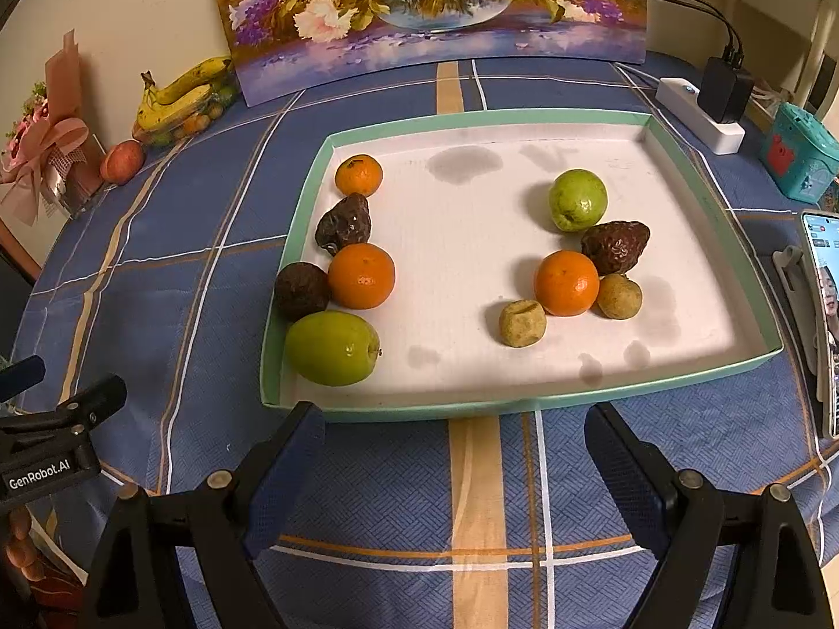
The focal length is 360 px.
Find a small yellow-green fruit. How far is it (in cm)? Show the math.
Pixel: (522, 322)
Edge pixels: (499, 328), (546, 318)
Size in the image = sqrt((546 - 499)^2 + (328 - 318)^2) = 48 px
Actual size ≈ 2.4 cm
Distance from the camera = focal length * actual size / size in the image = 360 * 2.4 / 48 = 18.0 cm
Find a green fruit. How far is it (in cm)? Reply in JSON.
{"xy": [332, 348], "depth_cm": 16.1}
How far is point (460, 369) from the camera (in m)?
0.185
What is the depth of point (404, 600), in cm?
12.5
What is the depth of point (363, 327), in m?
0.169
